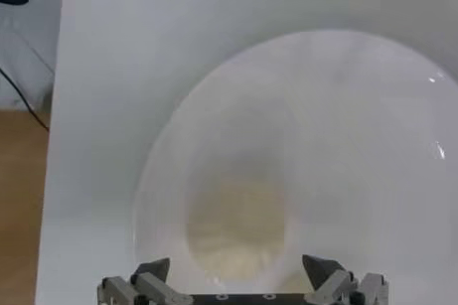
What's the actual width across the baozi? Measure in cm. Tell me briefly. Width-wise, the baozi comes in at 8.1 cm.
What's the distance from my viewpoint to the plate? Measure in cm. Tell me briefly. The distance from the camera to the plate is 27.9 cm.
